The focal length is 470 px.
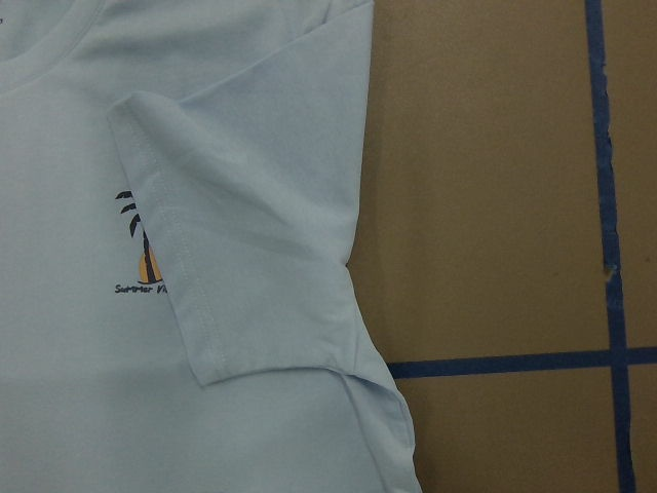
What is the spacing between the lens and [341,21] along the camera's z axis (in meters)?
0.29

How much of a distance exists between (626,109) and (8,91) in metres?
0.38

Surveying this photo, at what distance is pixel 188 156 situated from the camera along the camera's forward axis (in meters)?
0.29

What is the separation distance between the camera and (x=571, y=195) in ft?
0.93

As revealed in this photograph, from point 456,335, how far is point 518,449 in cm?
7.7

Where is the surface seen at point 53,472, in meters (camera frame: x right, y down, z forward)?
(-0.168, 0.139, 0.288)

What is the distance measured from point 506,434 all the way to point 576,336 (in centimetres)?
7.2

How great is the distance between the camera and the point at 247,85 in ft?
0.95

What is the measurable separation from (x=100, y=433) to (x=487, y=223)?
26.7cm

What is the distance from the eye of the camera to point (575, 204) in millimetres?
284

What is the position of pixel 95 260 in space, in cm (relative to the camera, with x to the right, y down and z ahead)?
(-14.4, 0.9, 29.2)

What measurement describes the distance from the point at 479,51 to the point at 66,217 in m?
0.27

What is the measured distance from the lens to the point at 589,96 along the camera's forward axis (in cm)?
28.6

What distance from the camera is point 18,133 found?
29.7 centimetres

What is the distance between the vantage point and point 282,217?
28.6 cm

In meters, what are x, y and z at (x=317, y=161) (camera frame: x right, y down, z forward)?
(-0.007, -0.050, 0.285)

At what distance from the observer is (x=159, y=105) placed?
28.9cm

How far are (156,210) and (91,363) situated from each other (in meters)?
0.10
